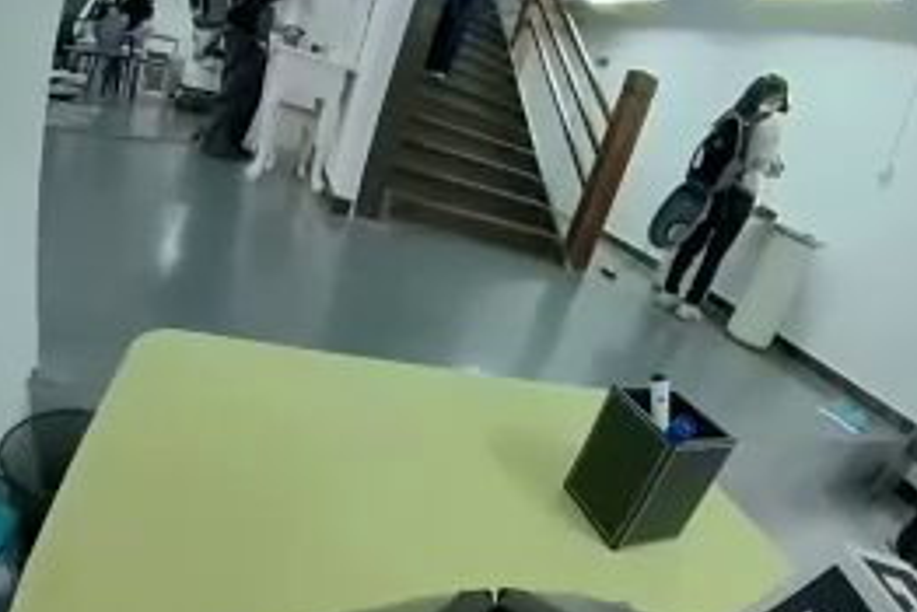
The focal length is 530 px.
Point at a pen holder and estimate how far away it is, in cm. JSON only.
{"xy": [645, 470], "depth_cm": 40.7}
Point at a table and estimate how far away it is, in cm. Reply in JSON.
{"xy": [292, 477], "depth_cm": 38.4}
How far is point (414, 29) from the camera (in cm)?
232.9
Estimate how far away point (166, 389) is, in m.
0.418
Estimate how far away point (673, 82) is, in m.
3.997
